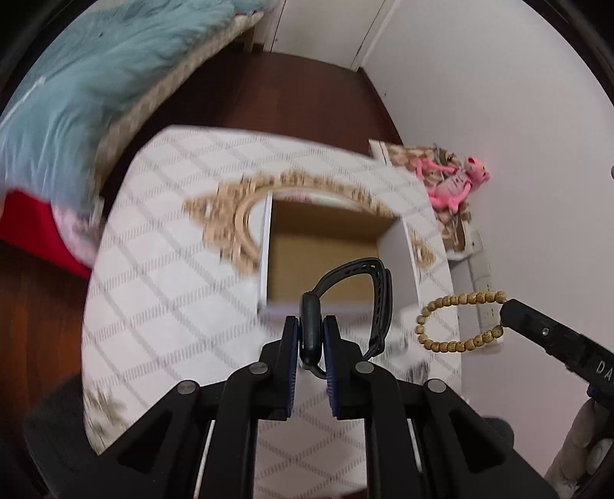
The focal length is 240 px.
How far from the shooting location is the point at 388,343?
11.61 inches

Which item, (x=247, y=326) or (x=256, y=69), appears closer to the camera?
(x=247, y=326)

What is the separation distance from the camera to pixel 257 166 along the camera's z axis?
34.8cm

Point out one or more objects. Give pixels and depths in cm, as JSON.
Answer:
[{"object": "black watch", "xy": [312, 330], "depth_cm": 10.7}, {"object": "tabletop", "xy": [173, 299], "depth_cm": 24.0}, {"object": "open box", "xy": [326, 253], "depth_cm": 31.8}]

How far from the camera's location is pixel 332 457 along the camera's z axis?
0.21 metres

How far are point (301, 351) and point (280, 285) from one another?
179mm

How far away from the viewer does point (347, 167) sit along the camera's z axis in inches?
15.96

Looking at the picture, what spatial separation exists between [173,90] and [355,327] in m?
0.74

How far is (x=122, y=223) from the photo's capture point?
24.9cm

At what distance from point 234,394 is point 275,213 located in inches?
9.33

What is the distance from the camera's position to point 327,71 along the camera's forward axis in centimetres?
158.3

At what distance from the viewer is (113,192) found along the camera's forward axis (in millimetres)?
387

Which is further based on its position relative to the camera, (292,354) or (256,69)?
(256,69)

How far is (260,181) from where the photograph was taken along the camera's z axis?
1.111ft

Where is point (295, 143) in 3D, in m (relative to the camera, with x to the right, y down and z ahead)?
(-0.024, -0.213, 0.393)

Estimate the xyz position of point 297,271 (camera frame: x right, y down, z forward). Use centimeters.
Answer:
(-1.3, 1.4, 29.7)

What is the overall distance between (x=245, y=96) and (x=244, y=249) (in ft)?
4.20

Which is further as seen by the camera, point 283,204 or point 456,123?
point 456,123
